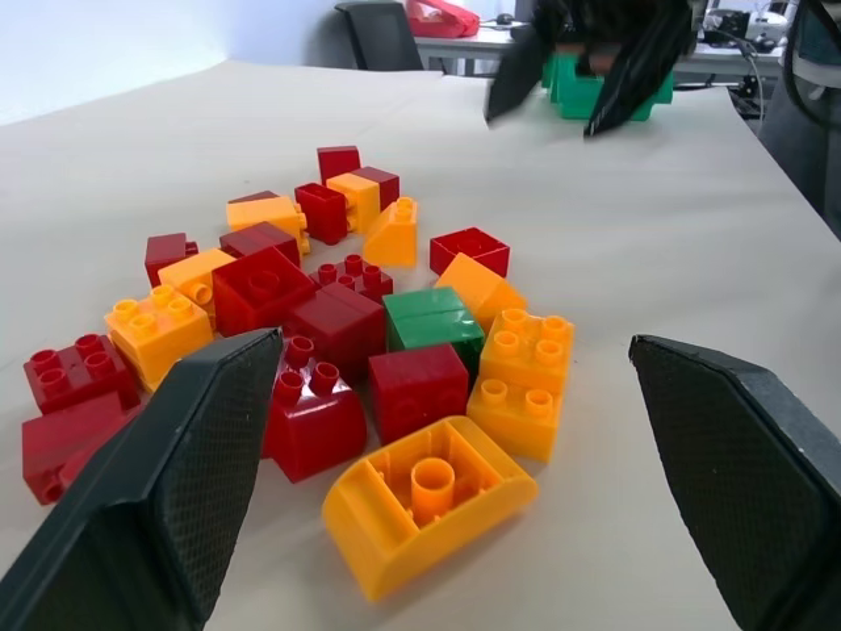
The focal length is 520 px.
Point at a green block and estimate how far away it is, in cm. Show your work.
Location: (434, 320)
Endpoints: (385, 307), (483, 339)
Apparent size = sqrt((483 - 385)^2 + (339 - 307)^2) = 103 px
Real size: about 4.4 cm
Distance = focal length * real size / apparent size = 520 * 4.4 / 103 = 22.2 cm
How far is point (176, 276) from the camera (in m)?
0.229
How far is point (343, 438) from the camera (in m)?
0.179
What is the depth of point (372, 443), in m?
0.193
